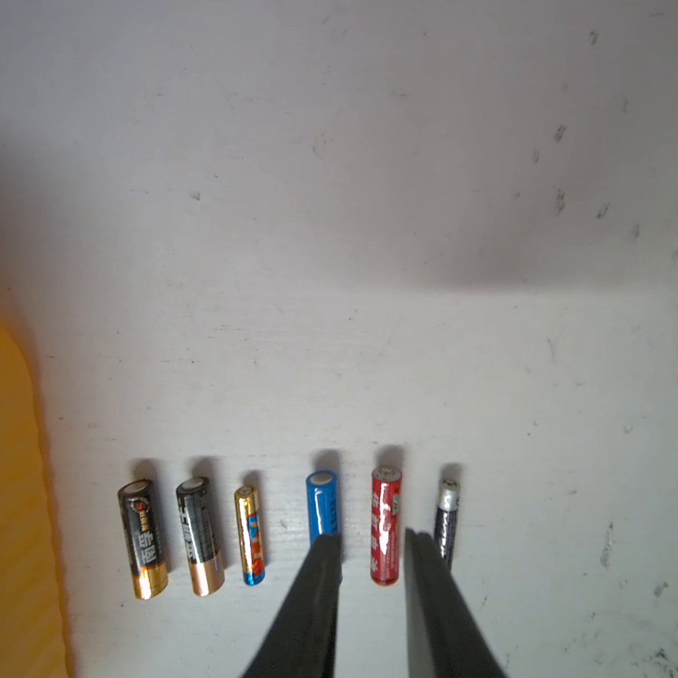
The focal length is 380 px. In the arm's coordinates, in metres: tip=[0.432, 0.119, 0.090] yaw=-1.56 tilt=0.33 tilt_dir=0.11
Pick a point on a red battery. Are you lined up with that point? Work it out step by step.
Red battery: pixel (385, 504)
Spot straight below the gripper: (373, 435)
Gap right in the picture ~ 0.006 m
Gap up in the picture ~ -0.024 m
Picture right, in the arm's axes = (cos(yaw), sin(yaw)) = (cos(-1.56), sin(-1.56)) = (0.011, -1.000)
Picture up, in the arm's axes = (-sin(yaw), cos(yaw)) = (1.000, 0.011)
Move = gap right * picture right + gap up * picture up = 0.006 * (0.011, -1.000) + (-0.024) * (1.000, 0.011) = (-0.024, -0.006) m
New position = tip + move = (0.432, 0.119) + (-0.024, -0.006) = (0.408, 0.113) m
Distance to move = sqrt((-0.024)**2 + (-0.006)**2) = 0.025 m
Lined up (within 0.02 m)? 0.025 >= 0.02, so no
